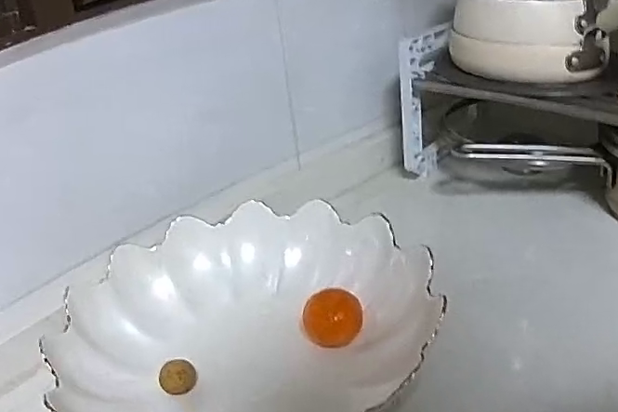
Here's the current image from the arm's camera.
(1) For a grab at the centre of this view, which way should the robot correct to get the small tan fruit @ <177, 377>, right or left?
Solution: left
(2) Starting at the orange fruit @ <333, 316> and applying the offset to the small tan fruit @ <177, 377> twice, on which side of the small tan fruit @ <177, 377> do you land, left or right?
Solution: left
